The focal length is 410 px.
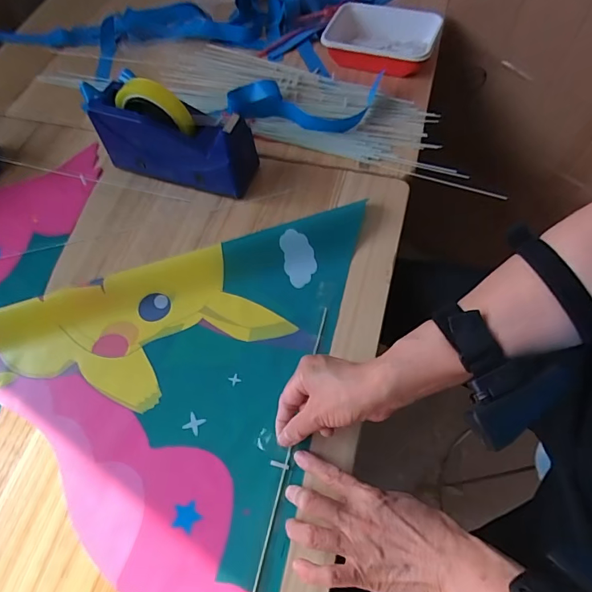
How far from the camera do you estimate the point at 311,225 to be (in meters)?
0.504

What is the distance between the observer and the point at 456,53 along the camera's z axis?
683 millimetres

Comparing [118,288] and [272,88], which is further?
[272,88]

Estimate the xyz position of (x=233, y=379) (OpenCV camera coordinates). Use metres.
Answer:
(-0.067, 0.089, 0.441)

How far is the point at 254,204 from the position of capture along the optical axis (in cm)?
55.0

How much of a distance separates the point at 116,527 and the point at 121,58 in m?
0.738

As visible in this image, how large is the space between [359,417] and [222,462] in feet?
0.502

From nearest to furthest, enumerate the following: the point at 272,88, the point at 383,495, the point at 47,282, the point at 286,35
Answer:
1. the point at 383,495
2. the point at 47,282
3. the point at 272,88
4. the point at 286,35

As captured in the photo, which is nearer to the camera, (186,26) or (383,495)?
(383,495)

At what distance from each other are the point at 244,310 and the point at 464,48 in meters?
0.567

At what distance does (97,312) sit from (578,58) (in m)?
0.724

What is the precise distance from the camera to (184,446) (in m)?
0.409

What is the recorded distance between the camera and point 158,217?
546 millimetres

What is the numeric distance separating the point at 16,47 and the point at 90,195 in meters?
0.467

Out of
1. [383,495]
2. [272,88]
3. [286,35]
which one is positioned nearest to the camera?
[383,495]

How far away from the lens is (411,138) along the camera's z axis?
583 mm

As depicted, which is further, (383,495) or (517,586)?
(383,495)

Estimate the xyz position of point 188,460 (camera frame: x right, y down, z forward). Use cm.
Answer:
(-10.6, 16.1, 40.3)

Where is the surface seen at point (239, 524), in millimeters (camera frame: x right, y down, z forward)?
(-52, 208, 374)

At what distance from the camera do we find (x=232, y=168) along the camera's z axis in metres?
0.517

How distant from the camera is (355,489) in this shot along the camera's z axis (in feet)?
1.143

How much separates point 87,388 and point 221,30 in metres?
0.648

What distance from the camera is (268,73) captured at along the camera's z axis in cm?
69.3
